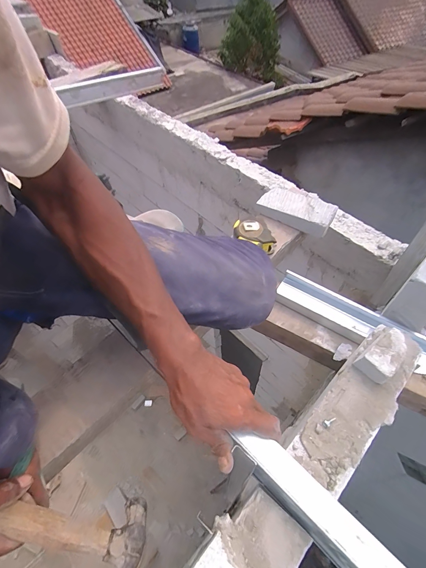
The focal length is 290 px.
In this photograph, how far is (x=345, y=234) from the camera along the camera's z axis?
87.9 cm

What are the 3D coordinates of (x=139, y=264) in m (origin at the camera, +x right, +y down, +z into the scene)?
(-0.081, -0.021, 0.328)

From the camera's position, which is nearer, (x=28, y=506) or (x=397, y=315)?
(x=28, y=506)

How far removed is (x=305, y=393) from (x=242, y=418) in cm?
141.0

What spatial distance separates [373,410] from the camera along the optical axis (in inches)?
14.63

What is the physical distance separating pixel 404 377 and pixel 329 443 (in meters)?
0.152

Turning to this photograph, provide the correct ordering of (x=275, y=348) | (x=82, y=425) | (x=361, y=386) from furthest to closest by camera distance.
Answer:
(x=275, y=348) → (x=82, y=425) → (x=361, y=386)

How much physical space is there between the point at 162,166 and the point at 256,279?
1.275 m

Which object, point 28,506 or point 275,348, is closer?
point 28,506

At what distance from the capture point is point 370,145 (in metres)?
1.440

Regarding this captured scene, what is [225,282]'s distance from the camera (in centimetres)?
39.8

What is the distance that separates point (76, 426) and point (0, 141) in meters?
0.413

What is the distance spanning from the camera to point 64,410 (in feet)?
1.553

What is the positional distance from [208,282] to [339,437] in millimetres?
258

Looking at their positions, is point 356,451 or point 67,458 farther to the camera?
point 67,458

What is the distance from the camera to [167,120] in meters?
1.313

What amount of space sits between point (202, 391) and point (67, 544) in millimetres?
254

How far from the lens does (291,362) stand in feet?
5.264

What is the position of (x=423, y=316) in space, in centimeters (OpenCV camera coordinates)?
(40.5, 6.3, 54.4)

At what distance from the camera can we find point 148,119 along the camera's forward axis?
138.7 centimetres

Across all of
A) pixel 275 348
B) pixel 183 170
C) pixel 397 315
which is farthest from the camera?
pixel 275 348

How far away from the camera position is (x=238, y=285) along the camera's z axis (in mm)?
399

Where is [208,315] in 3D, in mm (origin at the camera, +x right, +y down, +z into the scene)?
(-5, 44, 402)
